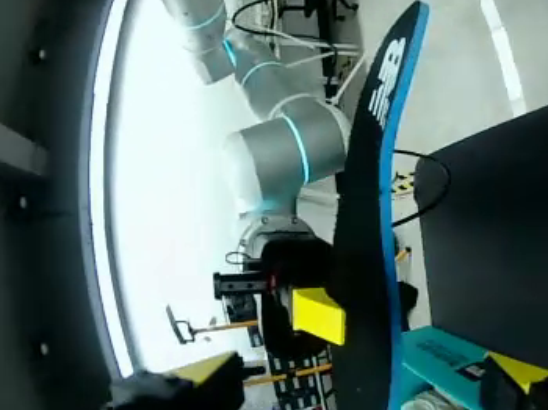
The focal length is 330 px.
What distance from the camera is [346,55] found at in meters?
3.03

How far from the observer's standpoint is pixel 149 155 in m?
3.15

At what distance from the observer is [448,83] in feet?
5.30

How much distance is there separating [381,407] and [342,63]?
3.57 m

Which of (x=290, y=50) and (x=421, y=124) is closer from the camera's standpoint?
(x=421, y=124)

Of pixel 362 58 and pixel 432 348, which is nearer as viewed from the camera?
pixel 432 348

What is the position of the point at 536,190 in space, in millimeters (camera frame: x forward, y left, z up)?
(367, -373, 33)

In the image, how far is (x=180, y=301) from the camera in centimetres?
306.1

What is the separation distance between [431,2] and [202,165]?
2.42 meters

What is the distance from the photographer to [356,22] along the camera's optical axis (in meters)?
2.80

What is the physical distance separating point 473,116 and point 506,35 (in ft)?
1.60

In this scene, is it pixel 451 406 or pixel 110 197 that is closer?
pixel 451 406

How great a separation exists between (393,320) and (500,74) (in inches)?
63.26

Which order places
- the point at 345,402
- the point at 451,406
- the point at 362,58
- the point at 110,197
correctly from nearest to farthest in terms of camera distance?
1. the point at 345,402
2. the point at 451,406
3. the point at 362,58
4. the point at 110,197

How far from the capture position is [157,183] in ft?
10.30

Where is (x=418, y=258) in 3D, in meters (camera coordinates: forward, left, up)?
(2.083, -0.987, -0.365)

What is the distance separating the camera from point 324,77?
3527mm

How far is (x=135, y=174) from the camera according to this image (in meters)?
3.13

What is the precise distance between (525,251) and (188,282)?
302.7 centimetres

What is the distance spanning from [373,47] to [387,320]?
9.384ft

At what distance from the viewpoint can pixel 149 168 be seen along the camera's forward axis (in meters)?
3.15

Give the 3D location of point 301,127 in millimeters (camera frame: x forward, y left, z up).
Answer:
(387, -30, 92)

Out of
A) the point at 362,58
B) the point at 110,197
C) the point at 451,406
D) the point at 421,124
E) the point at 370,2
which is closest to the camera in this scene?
the point at 451,406
